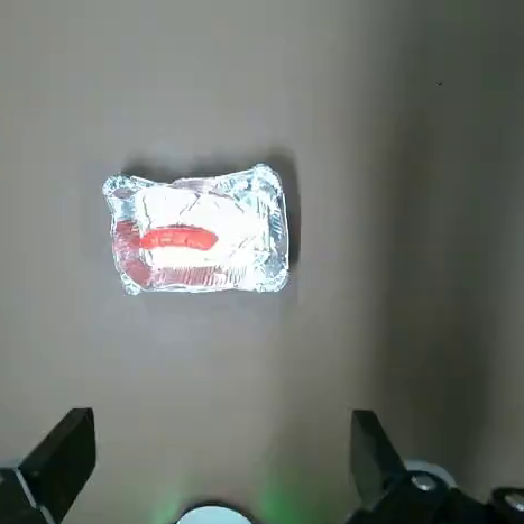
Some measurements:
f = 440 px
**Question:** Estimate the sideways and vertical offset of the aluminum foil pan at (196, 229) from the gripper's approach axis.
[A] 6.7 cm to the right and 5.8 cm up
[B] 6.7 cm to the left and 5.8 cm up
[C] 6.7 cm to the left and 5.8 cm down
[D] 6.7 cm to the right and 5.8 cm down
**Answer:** B

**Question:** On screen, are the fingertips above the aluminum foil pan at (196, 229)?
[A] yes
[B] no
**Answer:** B

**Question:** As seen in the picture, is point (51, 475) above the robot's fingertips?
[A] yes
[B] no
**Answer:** B

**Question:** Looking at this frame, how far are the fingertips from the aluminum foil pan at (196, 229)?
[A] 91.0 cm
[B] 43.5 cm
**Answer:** B

